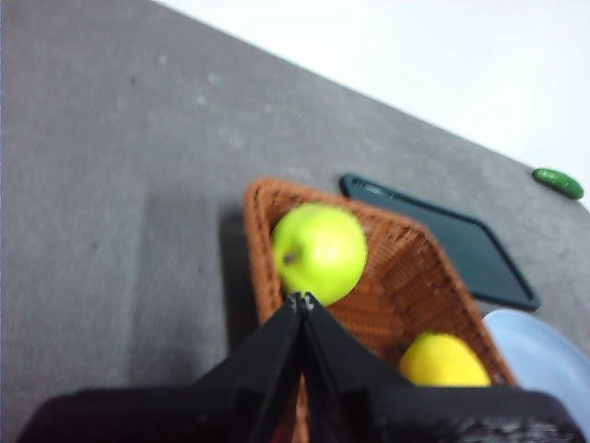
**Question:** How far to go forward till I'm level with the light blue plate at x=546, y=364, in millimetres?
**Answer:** 270 millimetres ahead.

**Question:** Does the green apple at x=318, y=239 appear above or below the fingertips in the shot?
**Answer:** The green apple at x=318, y=239 appears above the fingertips in the shot.

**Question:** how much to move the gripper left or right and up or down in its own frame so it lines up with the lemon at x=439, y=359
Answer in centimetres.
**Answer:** The alignment correction needed for the lemon at x=439, y=359 in the gripper's frame is 9.0 centimetres to the right and 11.3 centimetres down.

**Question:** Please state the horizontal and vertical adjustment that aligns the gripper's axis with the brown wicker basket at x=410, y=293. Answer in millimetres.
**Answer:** Move 97 millimetres to the right and 121 millimetres down.

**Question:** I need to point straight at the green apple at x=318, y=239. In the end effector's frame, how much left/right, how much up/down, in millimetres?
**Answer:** The sideways and vertical offset from the gripper's axis to the green apple at x=318, y=239 is 10 millimetres to the right and 37 millimetres down.

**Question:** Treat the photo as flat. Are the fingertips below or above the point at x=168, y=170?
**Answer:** In the photo, the fingertips are below the point at x=168, y=170.

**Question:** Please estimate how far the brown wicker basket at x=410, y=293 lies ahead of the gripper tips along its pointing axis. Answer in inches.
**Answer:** Around 8.9 inches to go.

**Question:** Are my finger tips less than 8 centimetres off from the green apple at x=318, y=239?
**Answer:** No.

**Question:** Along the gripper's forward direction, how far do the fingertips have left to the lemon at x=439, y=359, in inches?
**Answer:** The lemon at x=439, y=359 is 4.9 inches ahead.

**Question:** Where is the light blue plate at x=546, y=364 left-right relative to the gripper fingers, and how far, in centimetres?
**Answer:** 26.5 centimetres to the right, more or less.

